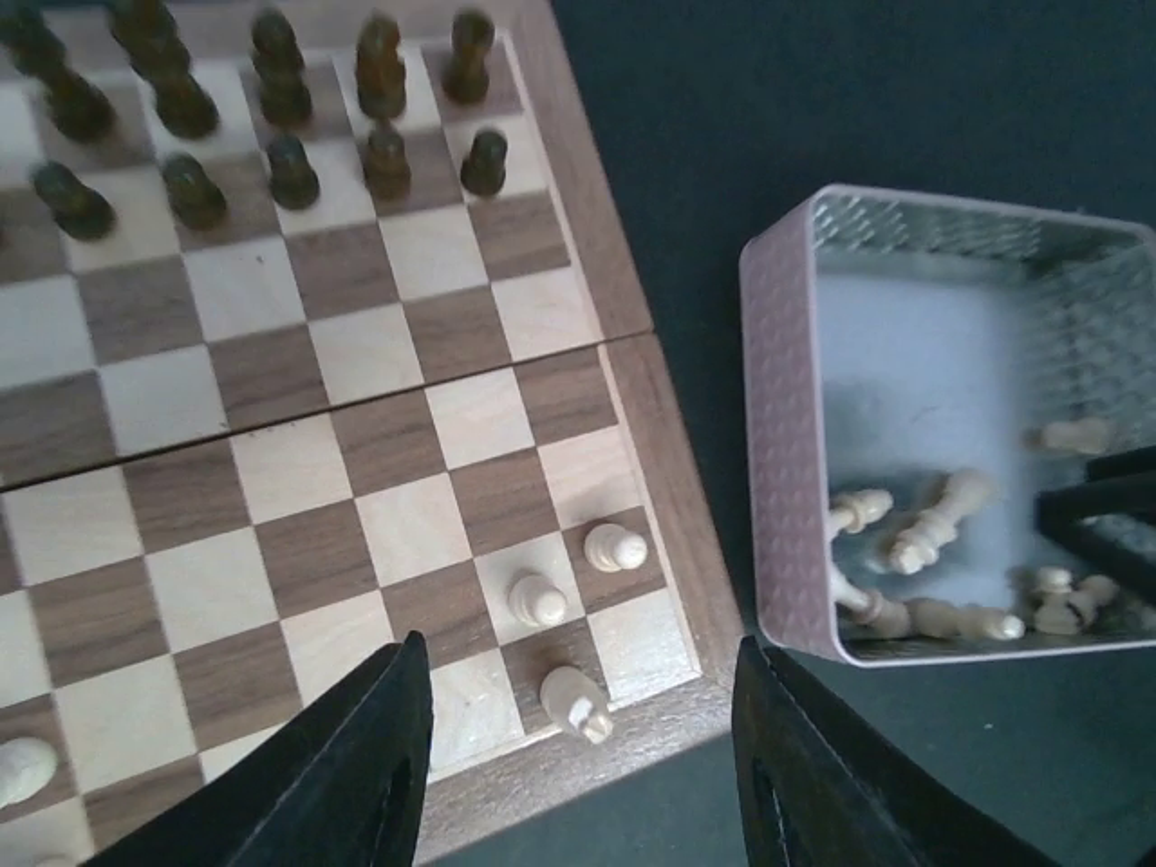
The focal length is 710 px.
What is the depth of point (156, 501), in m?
0.208
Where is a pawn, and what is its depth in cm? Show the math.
Location: (82, 212)
Endpoints: (38, 169), (104, 235)
Size in the image = sqrt((104 - 38)**2 + (235 - 169)**2) = 93 px
True size ~ 2.5 cm
Distance = focal length * true size / size in the image = 710 * 2.5 / 93 = 19.1 cm
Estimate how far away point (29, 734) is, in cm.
19.3
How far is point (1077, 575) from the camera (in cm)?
32.0
